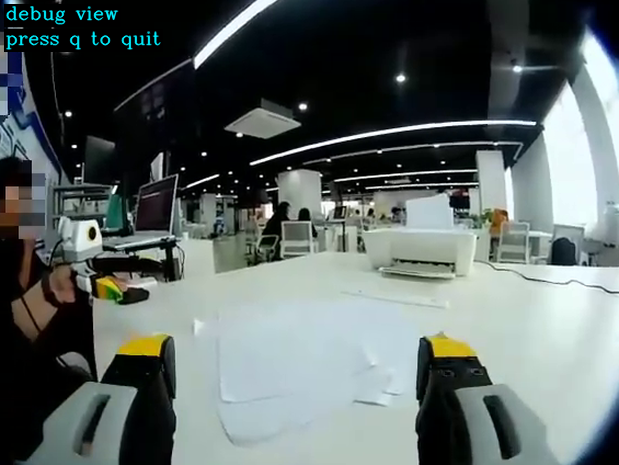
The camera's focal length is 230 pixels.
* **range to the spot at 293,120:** 3.31 metres
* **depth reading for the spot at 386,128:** 3.89 metres
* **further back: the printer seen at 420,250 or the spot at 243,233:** The spot at 243,233
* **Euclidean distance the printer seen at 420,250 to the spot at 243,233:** 4.81 metres
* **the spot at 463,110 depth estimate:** 3.07 metres
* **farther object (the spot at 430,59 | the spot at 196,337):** The spot at 430,59
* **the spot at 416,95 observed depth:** 2.93 metres
